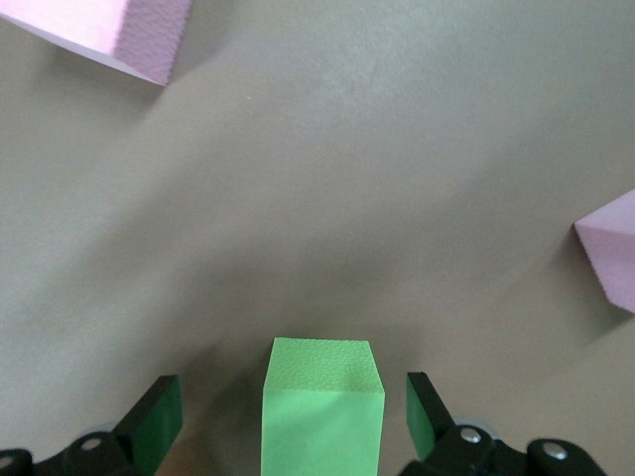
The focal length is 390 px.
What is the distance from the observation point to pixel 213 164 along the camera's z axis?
223mm

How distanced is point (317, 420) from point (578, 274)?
18.3cm

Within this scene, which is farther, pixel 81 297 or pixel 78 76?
pixel 81 297

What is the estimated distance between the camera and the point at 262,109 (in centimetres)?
21.8

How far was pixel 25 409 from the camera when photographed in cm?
24.9

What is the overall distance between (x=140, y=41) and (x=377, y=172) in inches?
5.35

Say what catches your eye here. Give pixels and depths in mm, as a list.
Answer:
- green foam cube (322, 407): 176 mm

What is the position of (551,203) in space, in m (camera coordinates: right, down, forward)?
(0.139, -0.021, 0.229)

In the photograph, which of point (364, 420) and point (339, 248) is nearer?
point (364, 420)

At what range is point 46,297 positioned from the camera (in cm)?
23.6

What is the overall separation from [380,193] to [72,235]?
18.6cm

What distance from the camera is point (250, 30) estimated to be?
0.21m

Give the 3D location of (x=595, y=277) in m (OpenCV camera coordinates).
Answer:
(0.171, 0.023, 0.236)

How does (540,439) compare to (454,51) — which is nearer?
(540,439)

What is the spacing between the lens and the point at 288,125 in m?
0.22

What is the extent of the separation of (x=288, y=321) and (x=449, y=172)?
0.13 meters

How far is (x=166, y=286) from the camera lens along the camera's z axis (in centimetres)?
23.5

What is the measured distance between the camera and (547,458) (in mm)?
93
